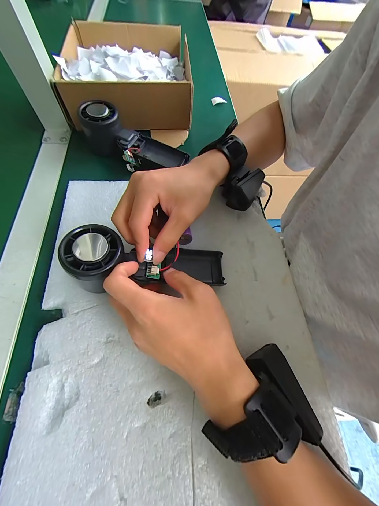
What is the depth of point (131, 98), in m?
0.34
